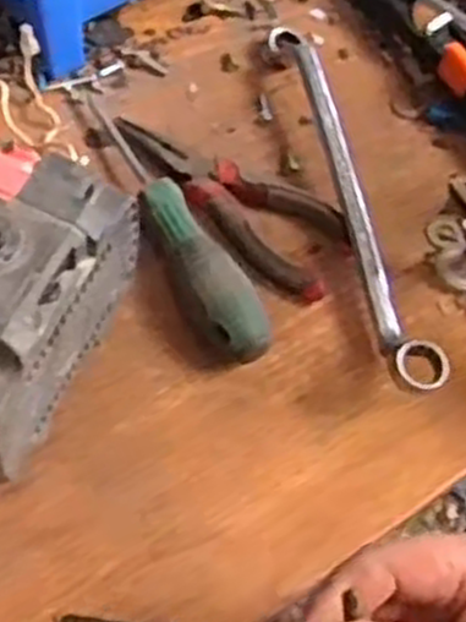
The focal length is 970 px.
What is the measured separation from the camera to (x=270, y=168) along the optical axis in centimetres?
56.1

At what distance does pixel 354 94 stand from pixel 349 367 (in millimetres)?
190

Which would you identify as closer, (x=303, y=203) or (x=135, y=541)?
(x=135, y=541)

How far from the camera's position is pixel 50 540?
1.434ft

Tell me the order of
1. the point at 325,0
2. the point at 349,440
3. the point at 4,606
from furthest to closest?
1. the point at 325,0
2. the point at 349,440
3. the point at 4,606

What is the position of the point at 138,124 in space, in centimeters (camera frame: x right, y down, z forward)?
(-5.6, -11.1, 56.9)

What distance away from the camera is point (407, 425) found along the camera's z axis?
0.491 metres

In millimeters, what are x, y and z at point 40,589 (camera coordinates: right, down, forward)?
(-83, 119, 426)

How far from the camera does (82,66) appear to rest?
1.905 ft

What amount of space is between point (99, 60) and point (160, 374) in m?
0.220

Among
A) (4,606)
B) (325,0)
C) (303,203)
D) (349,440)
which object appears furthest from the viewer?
(325,0)

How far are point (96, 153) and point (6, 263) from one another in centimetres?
19.2

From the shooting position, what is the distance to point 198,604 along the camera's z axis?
1.425 feet

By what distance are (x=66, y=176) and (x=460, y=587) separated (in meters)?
0.216

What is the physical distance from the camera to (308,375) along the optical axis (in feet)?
1.623

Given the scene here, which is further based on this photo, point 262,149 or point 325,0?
point 325,0

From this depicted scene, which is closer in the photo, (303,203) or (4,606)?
(4,606)

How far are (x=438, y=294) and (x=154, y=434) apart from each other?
0.174 m

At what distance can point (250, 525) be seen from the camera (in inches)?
17.93

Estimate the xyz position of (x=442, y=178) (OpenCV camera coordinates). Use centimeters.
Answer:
(12.2, -7.8, 57.3)

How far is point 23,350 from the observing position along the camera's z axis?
1.205ft

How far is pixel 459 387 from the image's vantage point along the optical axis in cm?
50.0

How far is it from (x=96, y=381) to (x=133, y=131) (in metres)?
0.160
